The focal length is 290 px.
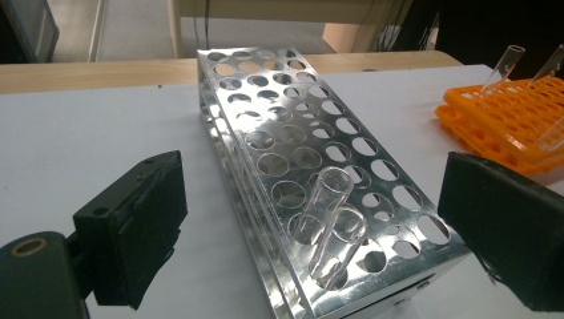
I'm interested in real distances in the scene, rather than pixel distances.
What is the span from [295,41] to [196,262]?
220.9cm

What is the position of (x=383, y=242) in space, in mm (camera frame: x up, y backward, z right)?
(-43, -150, 53)

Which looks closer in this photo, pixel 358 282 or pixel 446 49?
pixel 358 282

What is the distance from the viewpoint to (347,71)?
493mm

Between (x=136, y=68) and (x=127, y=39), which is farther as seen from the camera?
(x=127, y=39)

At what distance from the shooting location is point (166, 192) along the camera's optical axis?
8.2cm

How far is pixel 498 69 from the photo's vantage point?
12.07 inches

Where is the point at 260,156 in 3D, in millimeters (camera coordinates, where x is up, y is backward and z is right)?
(2, -181, -14)

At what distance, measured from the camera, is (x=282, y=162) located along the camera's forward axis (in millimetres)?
179

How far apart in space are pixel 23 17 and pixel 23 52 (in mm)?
230

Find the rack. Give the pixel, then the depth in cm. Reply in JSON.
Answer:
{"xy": [293, 133], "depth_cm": 20.1}

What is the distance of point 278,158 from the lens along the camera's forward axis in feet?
0.595

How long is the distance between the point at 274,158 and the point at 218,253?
0.277 ft

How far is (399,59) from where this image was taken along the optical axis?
0.565 meters

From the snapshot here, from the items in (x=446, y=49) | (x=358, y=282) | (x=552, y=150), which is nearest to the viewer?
(x=358, y=282)

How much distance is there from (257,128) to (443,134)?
276 millimetres

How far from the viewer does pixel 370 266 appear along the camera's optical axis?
0.457 ft

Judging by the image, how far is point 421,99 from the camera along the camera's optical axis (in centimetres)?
42.3
